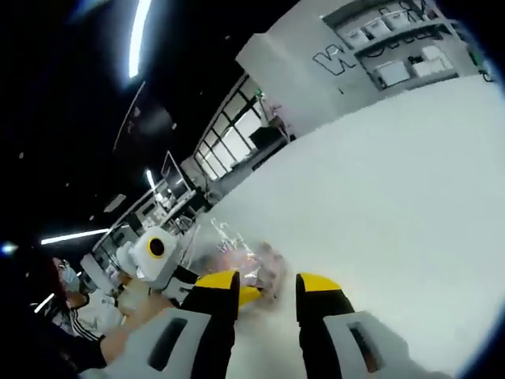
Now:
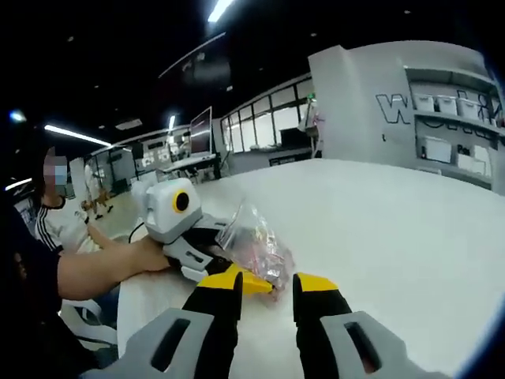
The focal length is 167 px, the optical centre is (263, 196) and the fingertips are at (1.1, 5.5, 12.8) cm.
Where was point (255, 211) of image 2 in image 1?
[224, 225]
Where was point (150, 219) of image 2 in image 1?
[139, 274]
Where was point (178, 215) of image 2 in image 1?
[159, 260]
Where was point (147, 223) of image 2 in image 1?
[139, 278]
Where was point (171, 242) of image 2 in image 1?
[166, 285]
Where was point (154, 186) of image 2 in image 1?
[133, 245]
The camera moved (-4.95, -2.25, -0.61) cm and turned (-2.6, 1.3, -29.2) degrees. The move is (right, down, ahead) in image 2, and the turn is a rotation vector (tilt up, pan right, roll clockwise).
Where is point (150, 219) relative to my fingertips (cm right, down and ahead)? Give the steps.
In image 1: (139, 274)
Lens distortion: too large to triangulate
Depth by eye: about 16.0 cm
Right of the camera: about -13.0 cm
Down from the camera: about 2.6 cm
Offset = (right, down, depth) - fingertips = (-13.0, 2.6, 16.0) - (1.1, 5.5, 12.8) = (-14.1, -2.9, 3.2) cm
Between the fingers? no
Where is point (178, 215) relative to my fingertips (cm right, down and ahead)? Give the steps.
In image 1: (159, 260)
Lens distortion: too large to triangulate
Depth by eye: about 17.7 cm
Right of the camera: about -9.9 cm
Down from the camera: about 2.1 cm
Offset = (right, down, depth) - fingertips = (-9.9, 2.1, 17.7) - (1.1, 5.5, 12.8) = (-11.0, -3.4, 4.9) cm
Between the fingers? no
